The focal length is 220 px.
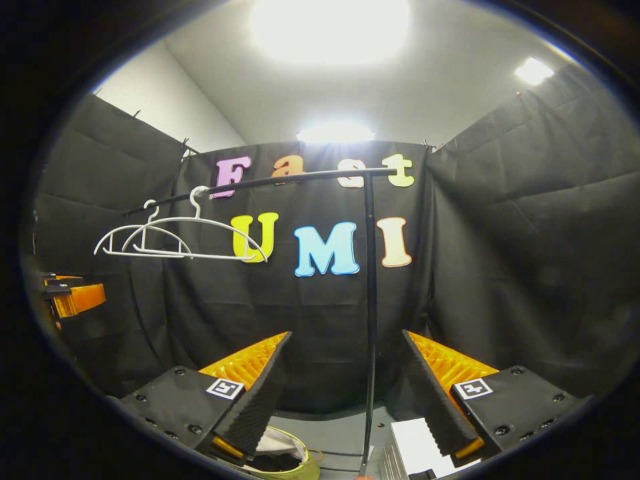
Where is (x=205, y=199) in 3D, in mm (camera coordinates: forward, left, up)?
(1250, 765, 301)

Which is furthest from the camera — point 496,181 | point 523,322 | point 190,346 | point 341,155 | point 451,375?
point 341,155

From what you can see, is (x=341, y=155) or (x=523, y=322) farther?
(x=341, y=155)

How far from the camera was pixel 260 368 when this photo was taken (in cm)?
10.4

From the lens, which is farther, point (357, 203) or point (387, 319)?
point (357, 203)

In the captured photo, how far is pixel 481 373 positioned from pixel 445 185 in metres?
1.23

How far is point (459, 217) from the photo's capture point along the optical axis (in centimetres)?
88.9

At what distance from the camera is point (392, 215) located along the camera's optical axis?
1.14m

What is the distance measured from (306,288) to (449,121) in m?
2.87

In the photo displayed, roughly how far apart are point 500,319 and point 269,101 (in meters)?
3.12

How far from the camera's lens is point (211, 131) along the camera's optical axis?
228.2cm

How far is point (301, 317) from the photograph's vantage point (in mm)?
1029

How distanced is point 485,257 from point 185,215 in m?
1.65

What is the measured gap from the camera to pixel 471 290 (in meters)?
0.72

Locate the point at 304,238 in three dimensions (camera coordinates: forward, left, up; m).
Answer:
(1.150, 0.085, 0.010)

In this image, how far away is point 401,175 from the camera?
4.018 feet

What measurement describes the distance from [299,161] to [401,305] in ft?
3.86

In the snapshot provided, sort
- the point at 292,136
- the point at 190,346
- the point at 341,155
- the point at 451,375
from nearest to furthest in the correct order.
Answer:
1. the point at 451,375
2. the point at 190,346
3. the point at 341,155
4. the point at 292,136

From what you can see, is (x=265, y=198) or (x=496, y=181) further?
(x=265, y=198)

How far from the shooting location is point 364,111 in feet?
7.27

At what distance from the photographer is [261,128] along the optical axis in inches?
105.74

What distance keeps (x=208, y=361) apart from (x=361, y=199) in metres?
1.42

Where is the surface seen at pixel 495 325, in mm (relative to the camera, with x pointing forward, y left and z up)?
(551, -658, -375)
